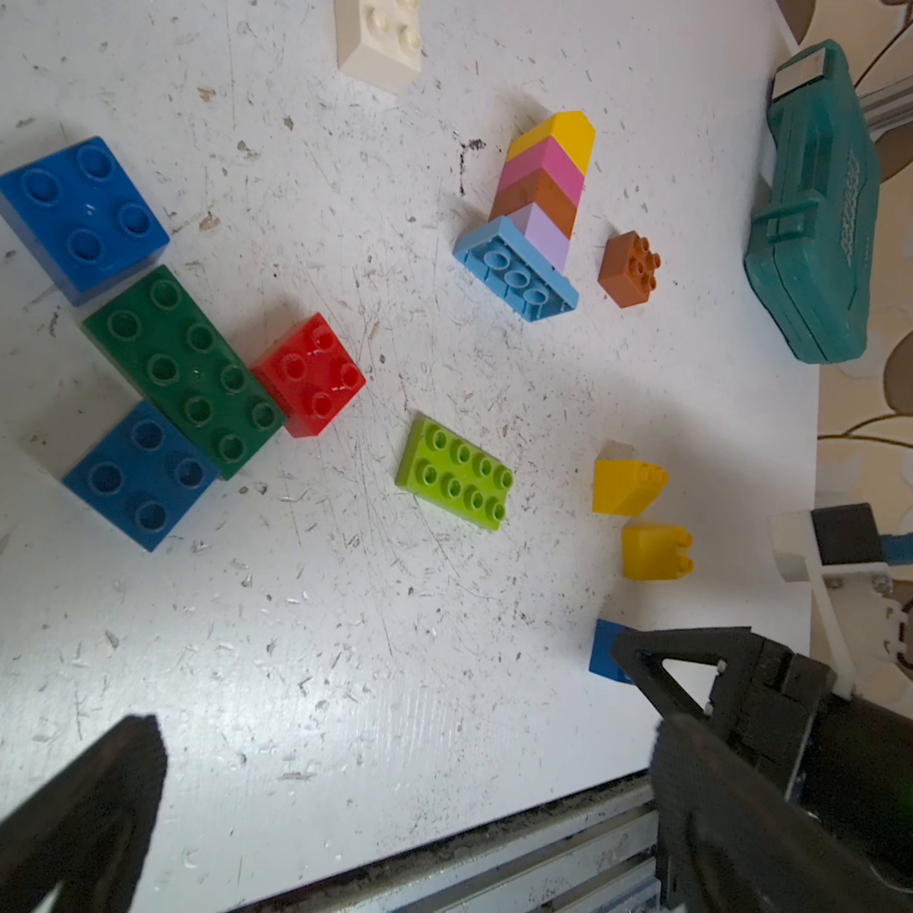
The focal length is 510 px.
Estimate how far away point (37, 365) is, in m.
0.153
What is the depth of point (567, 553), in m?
0.309
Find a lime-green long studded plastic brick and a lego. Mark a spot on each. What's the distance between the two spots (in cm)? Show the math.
Lime-green long studded plastic brick: at (448, 470), depth ≈ 23.8 cm
Lego: at (68, 201), depth ≈ 14.3 cm
Difference across the image ≈ 13.6 cm
Depth difference = 23.8 - 14.3 = 9.5 cm
Distance = √(difference across the image² + depth difference²) = √(13.6² + 9.5²) = 16.6 cm
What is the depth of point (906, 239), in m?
0.629
